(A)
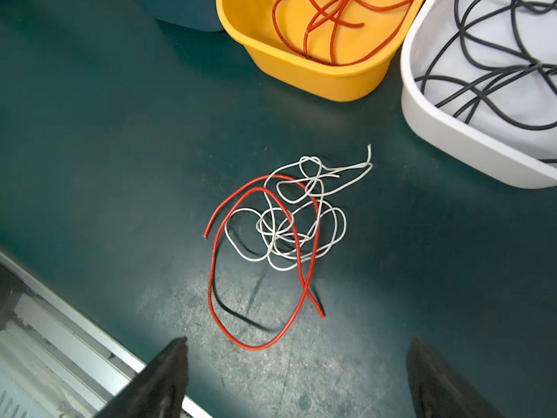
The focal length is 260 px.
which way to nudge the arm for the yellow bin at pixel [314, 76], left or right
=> Right
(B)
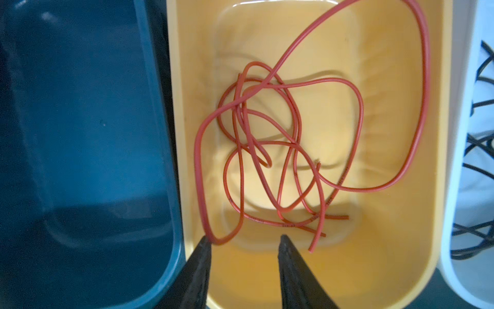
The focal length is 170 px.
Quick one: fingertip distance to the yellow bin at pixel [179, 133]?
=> 70 millimetres
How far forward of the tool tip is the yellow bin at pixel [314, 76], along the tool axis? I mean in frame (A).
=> 183 millimetres
